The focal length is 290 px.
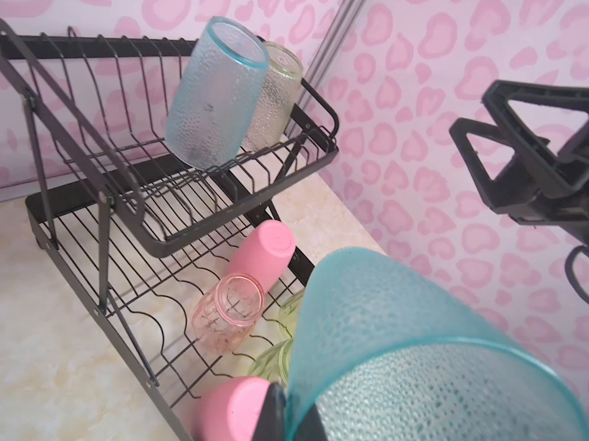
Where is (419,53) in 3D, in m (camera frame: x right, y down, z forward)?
(0.254, -0.319, 0.618)

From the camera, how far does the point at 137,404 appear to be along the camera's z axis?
0.327m

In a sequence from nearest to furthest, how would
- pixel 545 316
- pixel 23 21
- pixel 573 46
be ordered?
pixel 23 21 < pixel 573 46 < pixel 545 316

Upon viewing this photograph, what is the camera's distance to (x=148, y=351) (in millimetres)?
354

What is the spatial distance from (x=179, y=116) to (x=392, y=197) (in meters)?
0.592

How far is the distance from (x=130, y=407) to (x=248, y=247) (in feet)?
0.738

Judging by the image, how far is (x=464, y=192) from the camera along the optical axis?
0.646m

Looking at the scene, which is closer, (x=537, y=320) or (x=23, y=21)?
(x=23, y=21)

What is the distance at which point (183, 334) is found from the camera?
0.378 m

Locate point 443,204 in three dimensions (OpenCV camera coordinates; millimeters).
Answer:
(340, -32, 681)

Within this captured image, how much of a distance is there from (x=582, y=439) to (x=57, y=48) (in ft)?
1.260

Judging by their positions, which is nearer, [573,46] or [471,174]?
[471,174]

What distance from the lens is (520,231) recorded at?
1.988 ft

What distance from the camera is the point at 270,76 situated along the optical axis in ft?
1.040

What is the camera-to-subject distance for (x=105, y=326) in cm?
31.2

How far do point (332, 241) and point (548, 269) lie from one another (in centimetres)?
43.4

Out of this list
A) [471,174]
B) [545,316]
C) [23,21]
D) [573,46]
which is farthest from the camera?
[545,316]

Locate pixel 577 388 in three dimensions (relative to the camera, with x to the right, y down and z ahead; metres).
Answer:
(0.607, 0.340, 0.627)

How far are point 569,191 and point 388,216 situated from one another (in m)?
0.594

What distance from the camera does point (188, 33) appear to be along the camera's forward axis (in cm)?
45.1

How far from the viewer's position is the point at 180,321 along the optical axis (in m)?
0.388

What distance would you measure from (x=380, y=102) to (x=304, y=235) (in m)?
0.345

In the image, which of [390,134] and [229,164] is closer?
[229,164]
